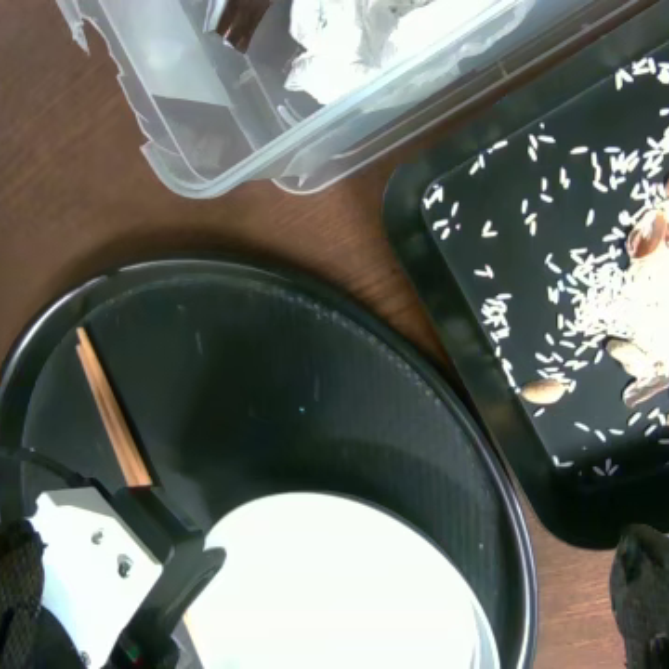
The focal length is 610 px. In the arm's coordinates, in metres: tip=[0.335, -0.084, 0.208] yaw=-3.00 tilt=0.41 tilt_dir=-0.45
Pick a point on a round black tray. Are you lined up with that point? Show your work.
Round black tray: at (281, 398)
Going straight down, the gripper lands at: (476, 322)
Gap right in the picture ≈ -0.104 m
Gap up in the picture ≈ -0.051 m
Picture right, in the arm's axes = (cos(yaw), sin(yaw)) = (cos(-3.00), sin(-3.00)) = (-0.990, -0.141)
Picture up, in the arm's axes = (-sin(yaw), cos(yaw)) = (0.141, -0.990)
Move = gap right · picture right + gap up · picture up = -0.104 · (-0.990, -0.141) + (-0.051) · (0.141, -0.990) = (0.096, 0.065) m
Goal = tip + move = (0.335, -0.084) + (0.096, 0.065) = (0.431, -0.019) m
Distance to move = √(0.096² + 0.065²) = 0.116 m
Lined up (within 0.02 m)? 0.116 ≥ 0.02, so no
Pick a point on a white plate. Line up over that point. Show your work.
White plate: at (335, 593)
Going straight down, the gripper lands at: (476, 322)
Gap right in the picture ≈ -0.071 m
Gap up in the picture ≈ -0.166 m
Picture right, in the arm's axes = (cos(yaw), sin(yaw)) = (cos(-3.00), sin(-3.00)) = (-0.990, -0.141)
Picture up, in the arm's axes = (-sin(yaw), cos(yaw)) = (0.141, -0.990)
Move = gap right · picture right + gap up · picture up = -0.071 · (-0.990, -0.141) + (-0.166) · (0.141, -0.990) = (0.047, 0.174) m
Goal = tip + move = (0.335, -0.084) + (0.047, 0.174) = (0.382, 0.090) m
Distance to move = √(0.047² + 0.174²) = 0.180 m
Lined up before the move (within 0.02 m)? 0.180 ≥ 0.02, so no
